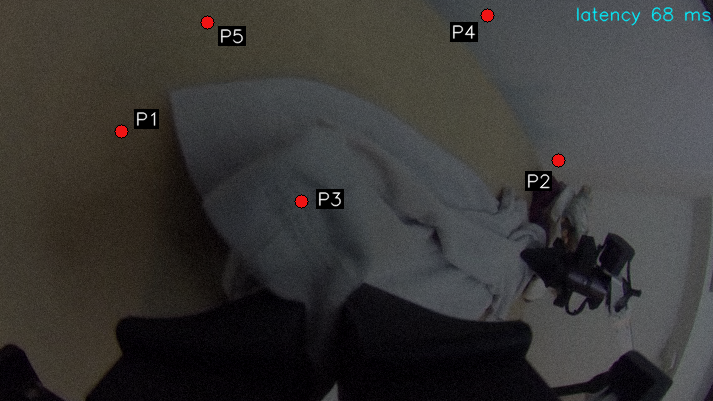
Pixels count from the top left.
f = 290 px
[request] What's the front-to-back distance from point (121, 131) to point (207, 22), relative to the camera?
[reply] 2.1 cm
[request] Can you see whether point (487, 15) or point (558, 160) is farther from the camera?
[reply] point (558, 160)
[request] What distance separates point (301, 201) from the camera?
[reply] 8.8 cm
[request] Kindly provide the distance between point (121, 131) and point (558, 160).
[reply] 131.6 cm
